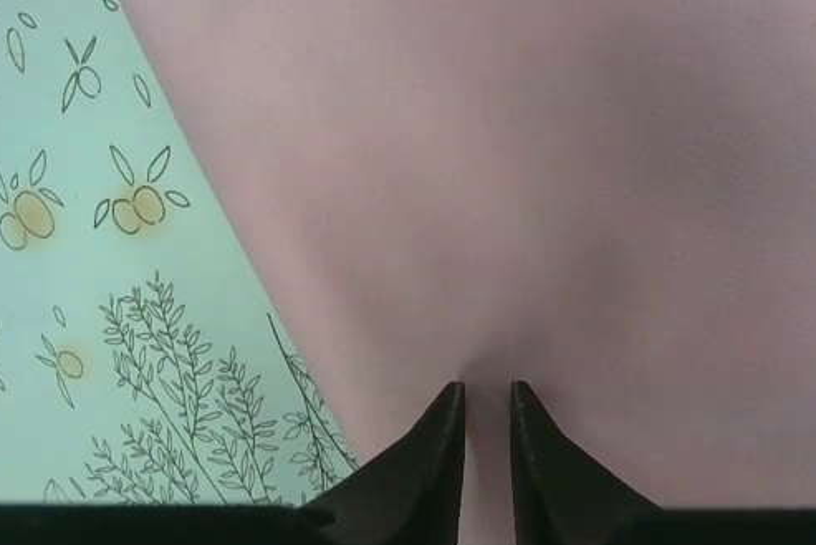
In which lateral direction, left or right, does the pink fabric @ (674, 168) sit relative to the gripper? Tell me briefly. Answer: Confirmed: right.
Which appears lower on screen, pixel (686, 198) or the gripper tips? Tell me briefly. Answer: The gripper tips are lower in the image.
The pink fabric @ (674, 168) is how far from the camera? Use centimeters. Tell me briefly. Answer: Roughly 12.5cm from the viewpoint.
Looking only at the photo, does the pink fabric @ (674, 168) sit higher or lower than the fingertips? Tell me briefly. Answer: The pink fabric @ (674, 168) is higher in the photo.
